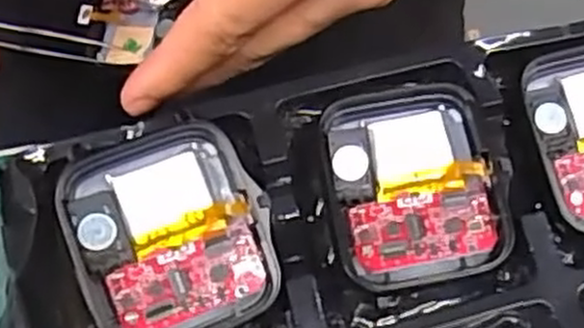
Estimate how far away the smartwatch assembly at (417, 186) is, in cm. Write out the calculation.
Opposite edges: (417, 85), (417, 286)
Actual span ≈ 4.2 cm
Span in pixels = 286 - 85 = 201 px
Focal length ≈ 770 px
Distance = focal length * actual span / span in pixels = 770 * 4.2 / 201 = 16.1 cm
